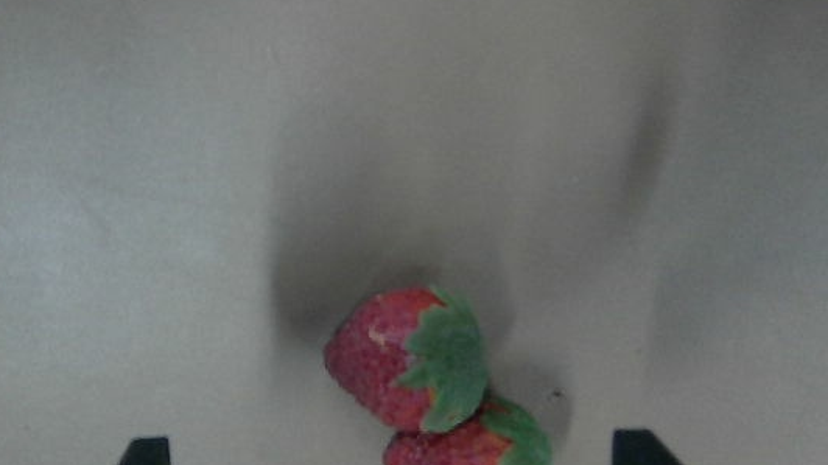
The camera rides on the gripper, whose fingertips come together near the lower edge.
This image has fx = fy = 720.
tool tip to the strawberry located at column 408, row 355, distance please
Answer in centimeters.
Distance is 2.7 cm.

